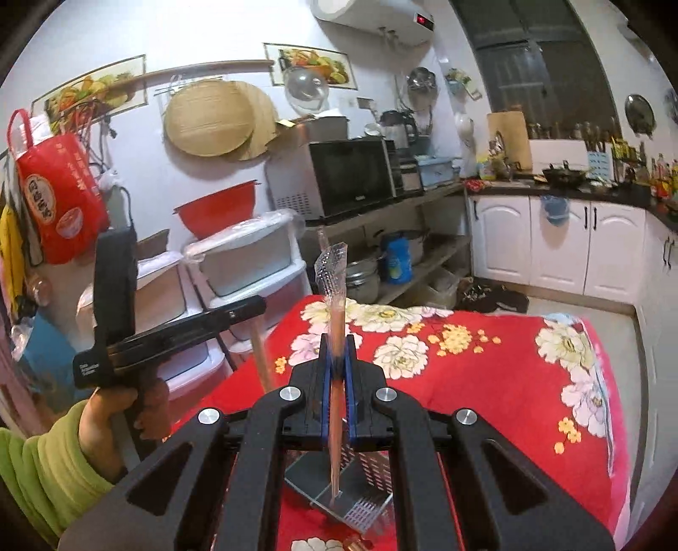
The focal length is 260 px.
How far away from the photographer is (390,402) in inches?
2.78

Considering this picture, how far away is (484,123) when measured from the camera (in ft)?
5.085

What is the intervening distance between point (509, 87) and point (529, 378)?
2.334m

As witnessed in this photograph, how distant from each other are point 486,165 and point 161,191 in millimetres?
2082

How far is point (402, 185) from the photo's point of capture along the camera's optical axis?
1.089 metres

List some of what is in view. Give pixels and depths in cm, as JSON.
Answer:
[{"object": "microwave", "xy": [339, 178], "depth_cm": 85.8}, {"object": "shelf", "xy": [407, 204], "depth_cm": 108.4}, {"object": "cloth-covered counter", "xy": [487, 382], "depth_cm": 35.7}]

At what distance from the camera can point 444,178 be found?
54.51 inches

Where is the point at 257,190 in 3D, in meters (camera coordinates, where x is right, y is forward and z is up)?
(-0.336, 1.032, 0.374)

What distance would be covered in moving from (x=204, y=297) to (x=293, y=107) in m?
0.980

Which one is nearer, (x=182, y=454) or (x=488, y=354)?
(x=182, y=454)

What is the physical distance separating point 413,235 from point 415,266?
6.38 inches

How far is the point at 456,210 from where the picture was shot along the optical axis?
5.189 feet

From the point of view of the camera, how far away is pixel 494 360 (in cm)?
39.2

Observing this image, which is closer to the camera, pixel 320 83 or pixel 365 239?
pixel 320 83

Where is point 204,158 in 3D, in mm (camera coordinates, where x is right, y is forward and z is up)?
(-526, 861, 477)

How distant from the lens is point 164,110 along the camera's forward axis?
0.698 metres

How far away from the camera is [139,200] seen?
2.392 feet

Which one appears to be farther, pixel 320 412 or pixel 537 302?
pixel 537 302
